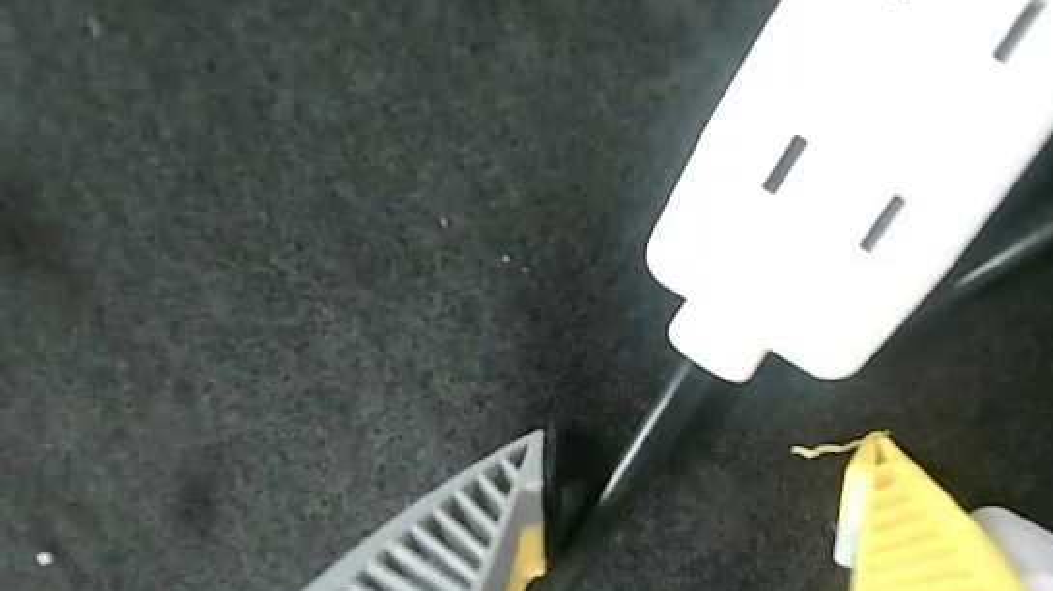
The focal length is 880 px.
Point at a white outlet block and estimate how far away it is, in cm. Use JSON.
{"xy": [889, 124], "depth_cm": 9.0}
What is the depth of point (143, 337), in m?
0.128
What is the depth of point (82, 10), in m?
0.117
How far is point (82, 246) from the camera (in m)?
0.125
